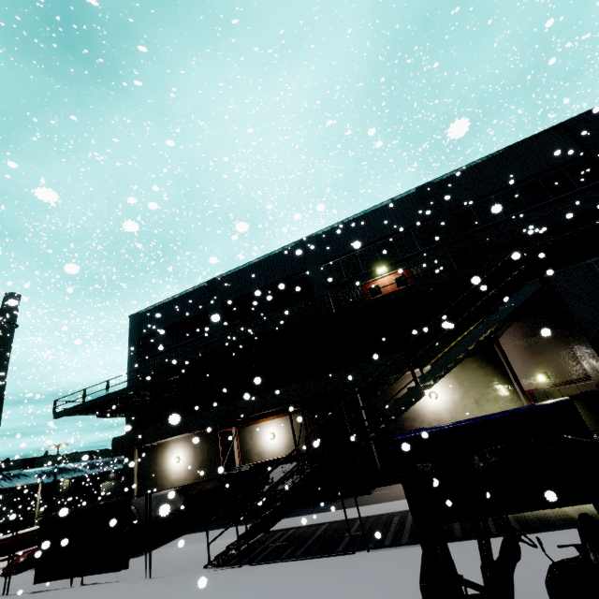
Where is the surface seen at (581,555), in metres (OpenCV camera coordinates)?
(2.92, 2.65, 3.10)

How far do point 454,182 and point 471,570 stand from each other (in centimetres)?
1843

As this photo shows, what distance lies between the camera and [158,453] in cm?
1994

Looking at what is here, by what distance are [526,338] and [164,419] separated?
21.2 meters

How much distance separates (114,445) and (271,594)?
736 inches

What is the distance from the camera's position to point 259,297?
2095 cm

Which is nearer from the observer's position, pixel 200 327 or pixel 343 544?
pixel 343 544

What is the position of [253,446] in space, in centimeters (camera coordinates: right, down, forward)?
(-271, 862, 1752)

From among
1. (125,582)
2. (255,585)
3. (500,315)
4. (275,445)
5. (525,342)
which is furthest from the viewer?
(275,445)

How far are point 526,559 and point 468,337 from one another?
14.9ft

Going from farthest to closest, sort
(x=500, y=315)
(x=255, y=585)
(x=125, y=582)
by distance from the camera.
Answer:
(x=125, y=582) → (x=500, y=315) → (x=255, y=585)

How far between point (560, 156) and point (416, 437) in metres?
17.8

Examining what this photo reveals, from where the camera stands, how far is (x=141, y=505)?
13.0 metres

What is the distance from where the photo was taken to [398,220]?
18531 millimetres

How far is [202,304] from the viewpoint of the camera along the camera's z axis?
22656 millimetres

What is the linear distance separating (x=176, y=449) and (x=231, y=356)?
8.65 meters

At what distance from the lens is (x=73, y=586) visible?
1007cm

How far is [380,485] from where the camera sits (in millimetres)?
14242

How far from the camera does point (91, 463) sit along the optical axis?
202 ft

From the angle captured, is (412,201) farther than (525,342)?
Yes

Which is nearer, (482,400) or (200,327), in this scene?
(482,400)

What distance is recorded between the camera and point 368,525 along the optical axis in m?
9.13

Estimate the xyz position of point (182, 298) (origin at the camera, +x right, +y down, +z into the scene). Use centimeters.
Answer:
(-922, -11, 2369)
